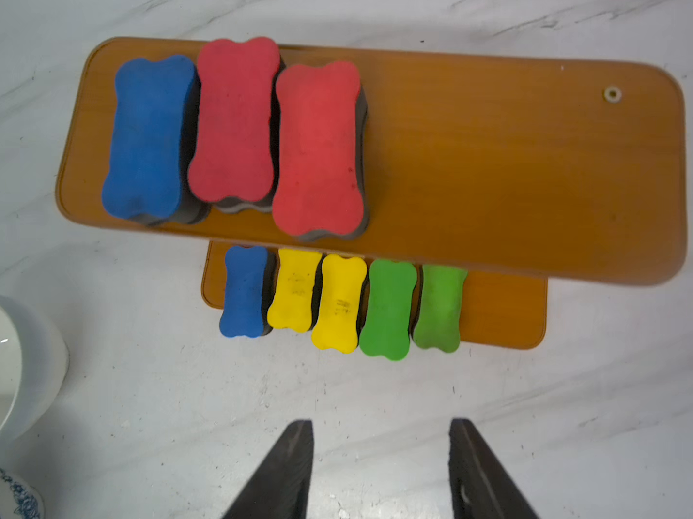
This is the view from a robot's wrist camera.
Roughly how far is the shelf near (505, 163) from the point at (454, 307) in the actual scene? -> ~12.8 cm
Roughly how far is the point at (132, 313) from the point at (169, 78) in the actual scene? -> ~24.0 cm
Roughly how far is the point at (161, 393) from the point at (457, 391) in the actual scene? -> ~25.9 cm
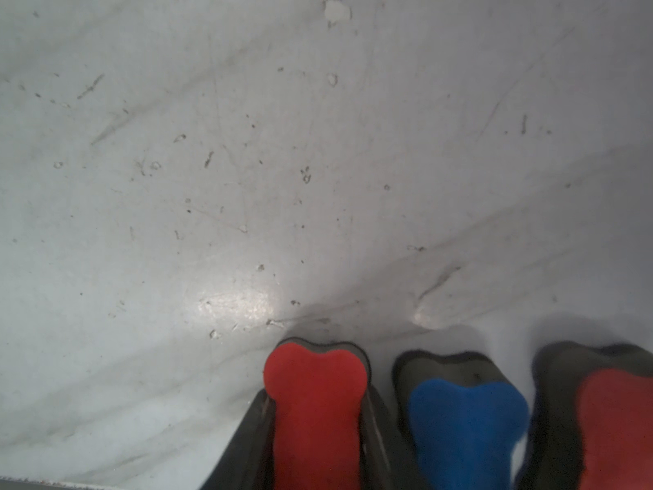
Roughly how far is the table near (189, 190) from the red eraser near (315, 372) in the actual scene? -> ~7.4 cm
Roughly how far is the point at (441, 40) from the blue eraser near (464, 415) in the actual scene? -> ~10.7 cm
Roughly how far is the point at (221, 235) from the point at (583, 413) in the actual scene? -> ~12.5 cm
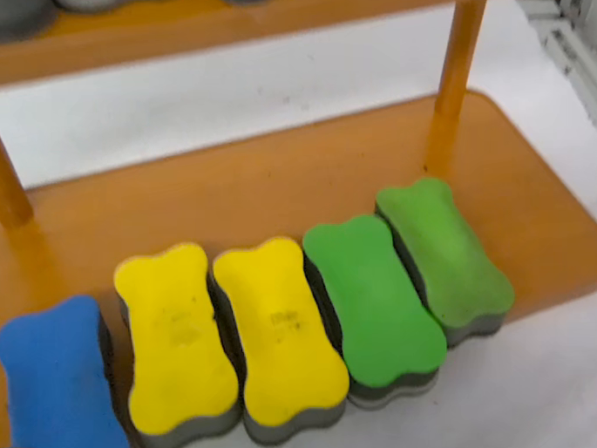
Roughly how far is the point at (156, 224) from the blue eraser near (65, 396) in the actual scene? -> ~9.7 cm
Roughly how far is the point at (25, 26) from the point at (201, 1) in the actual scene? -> ~4.5 cm
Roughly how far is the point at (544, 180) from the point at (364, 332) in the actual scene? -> ~15.1 cm
